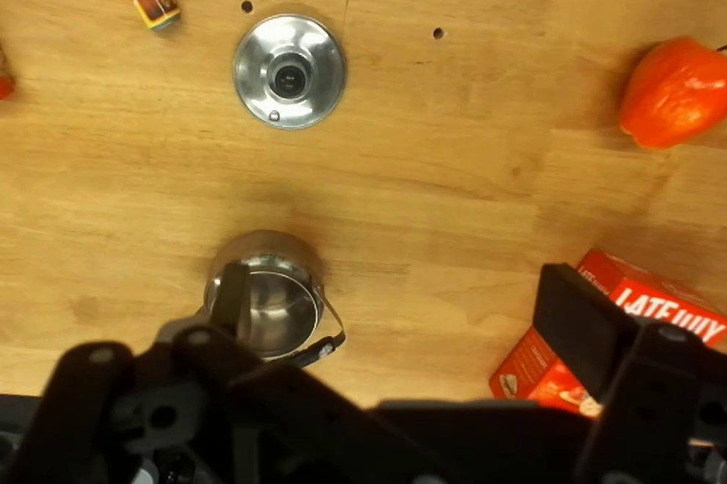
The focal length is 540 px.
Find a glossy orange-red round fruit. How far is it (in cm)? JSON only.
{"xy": [684, 90], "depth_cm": 40.9}
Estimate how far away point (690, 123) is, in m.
0.417
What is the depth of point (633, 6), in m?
0.440
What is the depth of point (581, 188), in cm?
51.4
